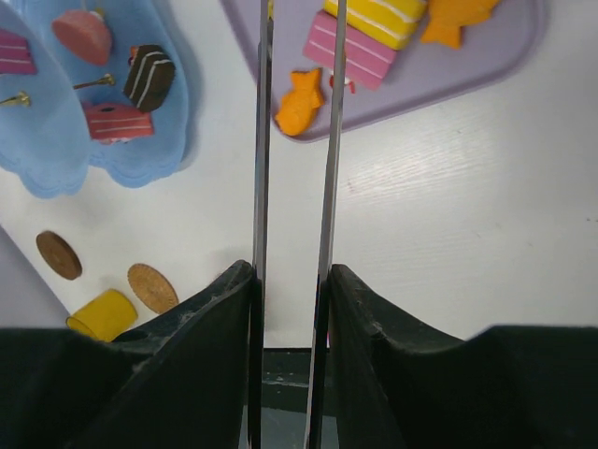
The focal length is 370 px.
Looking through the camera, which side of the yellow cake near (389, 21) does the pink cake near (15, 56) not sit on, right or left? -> Right
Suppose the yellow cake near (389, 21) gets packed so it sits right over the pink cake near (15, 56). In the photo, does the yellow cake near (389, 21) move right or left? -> Left
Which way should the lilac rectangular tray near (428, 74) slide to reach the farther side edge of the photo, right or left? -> Left
